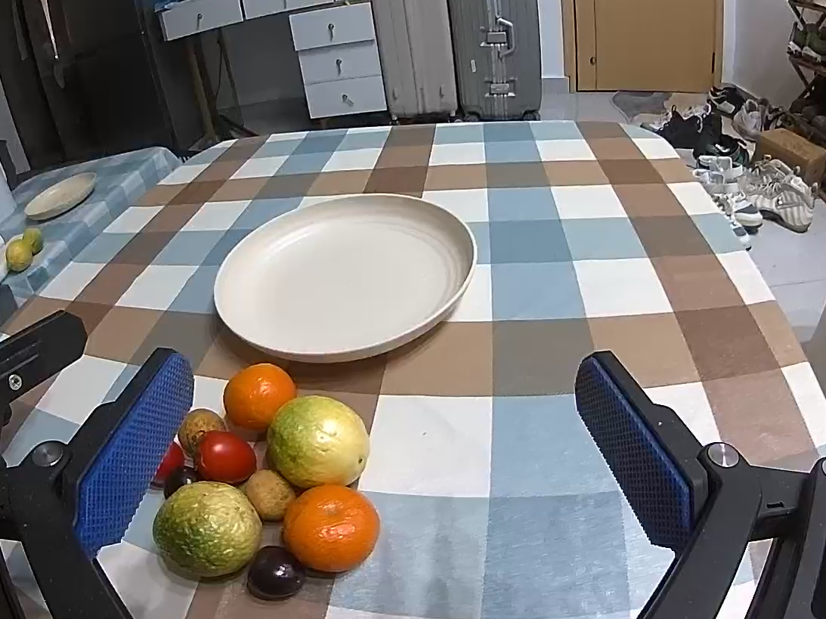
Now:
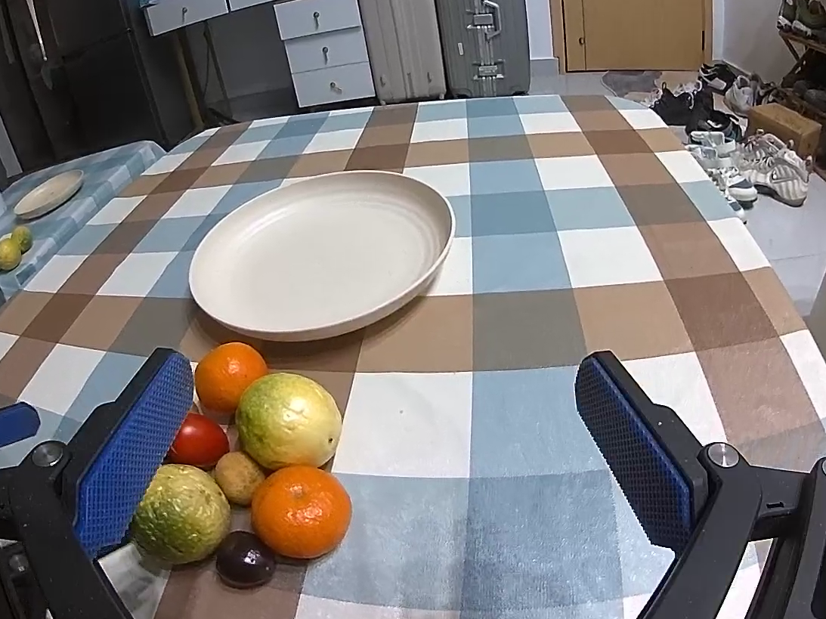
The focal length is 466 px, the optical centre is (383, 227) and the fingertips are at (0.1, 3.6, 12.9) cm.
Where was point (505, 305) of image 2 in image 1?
[524, 332]
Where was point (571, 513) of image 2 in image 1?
[584, 531]
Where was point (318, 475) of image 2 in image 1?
[348, 494]
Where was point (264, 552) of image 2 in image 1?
[295, 566]
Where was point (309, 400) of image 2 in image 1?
[341, 423]
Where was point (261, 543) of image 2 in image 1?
[292, 557]
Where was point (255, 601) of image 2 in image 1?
[284, 613]
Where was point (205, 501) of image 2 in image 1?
[240, 518]
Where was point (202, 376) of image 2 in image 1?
[233, 395]
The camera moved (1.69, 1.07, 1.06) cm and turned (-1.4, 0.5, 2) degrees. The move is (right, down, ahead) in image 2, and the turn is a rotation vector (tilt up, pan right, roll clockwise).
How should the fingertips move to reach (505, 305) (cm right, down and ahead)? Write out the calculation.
Match in image 1: (524, 332)
Lens distortion: too large to triangulate
Depth by eye ≈ 31.2 cm
Right of the camera ≈ 8.5 cm
Down from the camera ≈ 5.4 cm
From the fingertips = (right, down, depth) - fingertips = (8.5, 5.4, 31.2) - (0.1, 3.6, 12.9) = (8.4, 1.8, 18.3) cm
Between the fingers? no
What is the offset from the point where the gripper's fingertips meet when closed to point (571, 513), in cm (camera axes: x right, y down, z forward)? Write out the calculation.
Match in image 1: (584, 531)
Lens distortion: too large to triangulate
Depth by eye ≈ 17.9 cm
Right of the camera ≈ 9.0 cm
Down from the camera ≈ 13.7 cm
From the fingertips = (right, down, depth) - fingertips = (9.0, 13.7, 17.9) - (0.1, 3.6, 12.9) = (8.9, 10.1, 5.0) cm
Between the fingers? no
